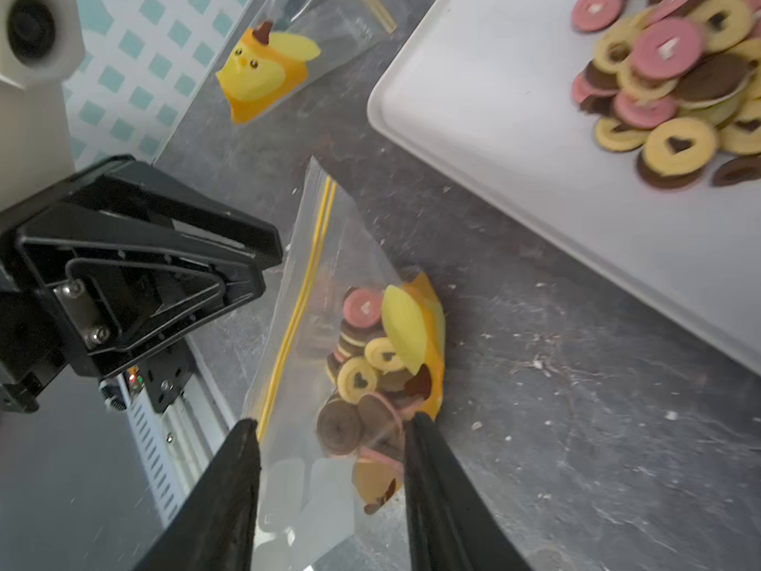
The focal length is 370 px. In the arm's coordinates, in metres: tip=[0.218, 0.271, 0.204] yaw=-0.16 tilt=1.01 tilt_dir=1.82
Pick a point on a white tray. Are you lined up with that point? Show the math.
White tray: pixel (745, 259)
Going straight down, the gripper lands at: (486, 429)
Offset right in the image ~ 0.145 m
Offset up in the image ~ 0.079 m
Image right, in the arm's axes = (cos(yaw), sin(yaw)) = (cos(-0.16), sin(-0.16)) = (0.987, -0.159)
Image up, in the arm's axes = (-sin(yaw), cos(yaw)) = (0.159, 0.987)
Move = offset right * image right + offset up * image up = 0.145 * (0.987, -0.159) + 0.079 * (0.159, 0.987) = (0.156, 0.055) m
Goal = tip + move = (0.218, 0.271) + (0.156, 0.055) = (0.374, 0.326) m
Length of the move = sqrt(0.156**2 + 0.055**2) = 0.165 m
Lined up (within 0.02 m)? 0.165 >= 0.02, so no
